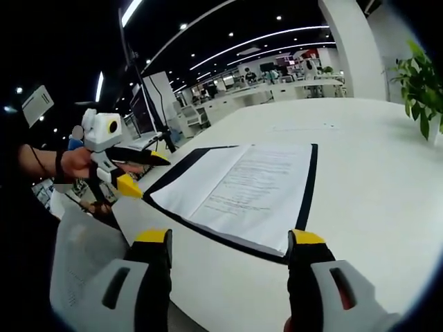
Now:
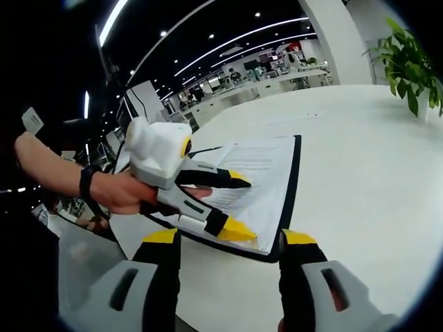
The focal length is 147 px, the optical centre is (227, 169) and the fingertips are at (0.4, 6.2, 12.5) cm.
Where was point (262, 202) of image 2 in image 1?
[280, 204]
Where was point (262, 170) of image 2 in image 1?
[280, 173]
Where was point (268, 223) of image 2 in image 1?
[284, 224]
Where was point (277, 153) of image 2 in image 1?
[295, 159]
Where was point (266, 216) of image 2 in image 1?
[283, 217]
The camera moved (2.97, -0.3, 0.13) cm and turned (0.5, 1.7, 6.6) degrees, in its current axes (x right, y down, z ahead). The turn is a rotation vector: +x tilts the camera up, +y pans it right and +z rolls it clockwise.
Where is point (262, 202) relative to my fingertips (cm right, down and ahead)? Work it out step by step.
In image 1: (280, 204)
Lens distortion: too large to triangulate
Depth ~ 21.9 cm
Right of the camera ~ 5.6 cm
Down from the camera ~ 5.1 cm
From the fingertips = (right, down, depth) - fingertips = (5.6, 5.1, 21.9) - (0.4, 6.2, 12.5) = (5.2, -1.1, 9.4) cm
Would the fingertips close on that exact spot? no
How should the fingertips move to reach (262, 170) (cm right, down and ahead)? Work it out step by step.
In image 1: (280, 173)
Lens distortion: too large to triangulate
Depth ~ 28.8 cm
Right of the camera ~ 7.1 cm
Down from the camera ~ 0.3 cm
From the fingertips = (right, down, depth) - fingertips = (7.1, 0.3, 28.8) - (0.4, 6.2, 12.5) = (6.7, -5.9, 16.3) cm
Would the fingertips close on that exact spot? no
